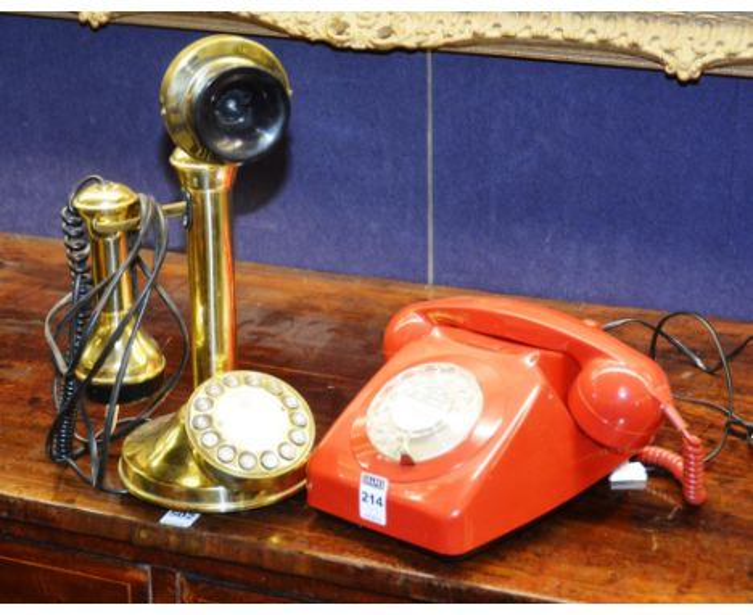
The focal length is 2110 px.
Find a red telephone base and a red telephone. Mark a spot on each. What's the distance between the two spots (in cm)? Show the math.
Red telephone base: at (475, 469), depth ≈ 135.5 cm
Red telephone: at (488, 422), depth ≈ 138.2 cm
Gap across the image ≈ 3.0 cm
Depth gap = 138.2 - 135.5 = 2.7 cm
Straight-line distance = √(gap across the image² + depth gap²) = √(3.0² + 2.7²) = 4.0 cm
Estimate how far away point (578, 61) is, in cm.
169.2
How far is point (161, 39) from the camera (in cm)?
183.7
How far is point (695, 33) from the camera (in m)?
1.624
